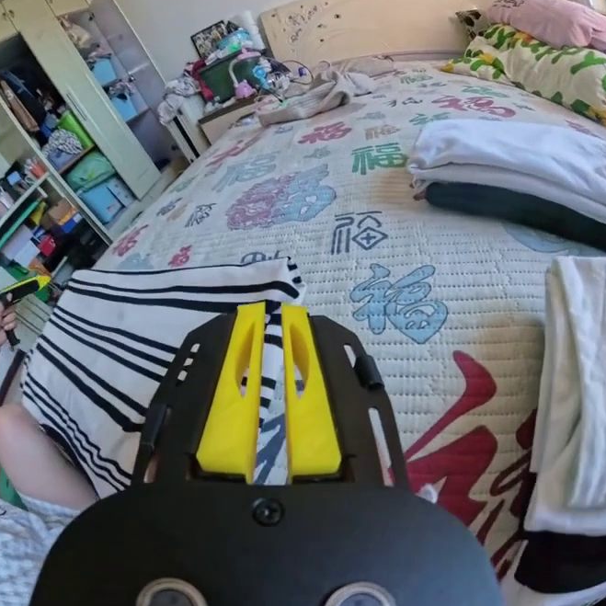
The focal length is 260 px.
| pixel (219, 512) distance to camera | 41 millimeters |
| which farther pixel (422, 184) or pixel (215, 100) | Pixel (215, 100) |
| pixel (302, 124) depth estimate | 778 millimeters |
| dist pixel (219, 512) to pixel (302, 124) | 991 millimeters |
